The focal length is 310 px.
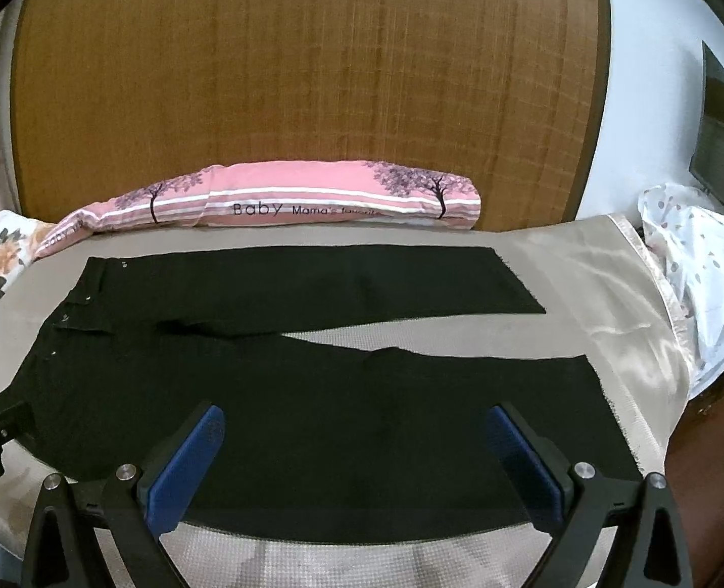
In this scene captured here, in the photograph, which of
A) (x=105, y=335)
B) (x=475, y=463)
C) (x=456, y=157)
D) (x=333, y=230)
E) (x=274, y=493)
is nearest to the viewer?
(x=274, y=493)

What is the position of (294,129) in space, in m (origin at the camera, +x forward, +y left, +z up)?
(0.632, 0.151, 0.377)

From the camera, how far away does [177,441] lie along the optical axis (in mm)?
77

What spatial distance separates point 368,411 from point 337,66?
2.172ft

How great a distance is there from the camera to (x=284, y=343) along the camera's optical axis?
33.2 cm

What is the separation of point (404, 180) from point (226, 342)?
459 millimetres

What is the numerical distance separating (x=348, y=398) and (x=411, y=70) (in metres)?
0.66

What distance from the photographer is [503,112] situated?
23.23 inches

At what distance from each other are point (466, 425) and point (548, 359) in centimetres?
16.4

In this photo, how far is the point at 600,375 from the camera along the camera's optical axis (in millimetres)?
318

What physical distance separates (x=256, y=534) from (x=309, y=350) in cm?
19.6

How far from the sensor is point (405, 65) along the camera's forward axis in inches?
21.30

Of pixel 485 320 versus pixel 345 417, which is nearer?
pixel 345 417

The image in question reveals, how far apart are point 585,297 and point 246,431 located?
64.2cm

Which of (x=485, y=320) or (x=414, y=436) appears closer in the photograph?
(x=414, y=436)

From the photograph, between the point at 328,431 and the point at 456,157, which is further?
the point at 456,157

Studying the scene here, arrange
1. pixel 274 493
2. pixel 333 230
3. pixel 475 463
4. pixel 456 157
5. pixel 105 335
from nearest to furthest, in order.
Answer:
pixel 274 493, pixel 475 463, pixel 105 335, pixel 333 230, pixel 456 157

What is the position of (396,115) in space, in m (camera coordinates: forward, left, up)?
(0.617, -0.079, 0.400)

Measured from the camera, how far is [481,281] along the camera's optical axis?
472 millimetres

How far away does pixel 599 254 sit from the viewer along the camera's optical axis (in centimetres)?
63.2

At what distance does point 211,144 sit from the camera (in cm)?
63.5

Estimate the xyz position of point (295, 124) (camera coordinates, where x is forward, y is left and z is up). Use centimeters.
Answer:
(62.5, 14.7, 38.7)

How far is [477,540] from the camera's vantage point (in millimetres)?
172
